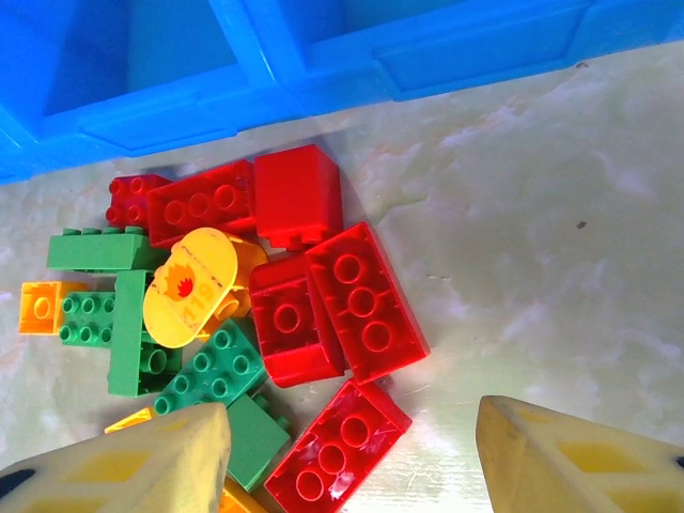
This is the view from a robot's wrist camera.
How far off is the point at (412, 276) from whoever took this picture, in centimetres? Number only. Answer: 20
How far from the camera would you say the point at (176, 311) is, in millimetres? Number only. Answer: 201
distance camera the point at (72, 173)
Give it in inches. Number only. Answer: 11
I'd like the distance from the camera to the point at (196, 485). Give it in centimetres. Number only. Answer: 8
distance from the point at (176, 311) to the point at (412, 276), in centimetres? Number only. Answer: 11
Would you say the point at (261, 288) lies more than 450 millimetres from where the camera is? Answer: no
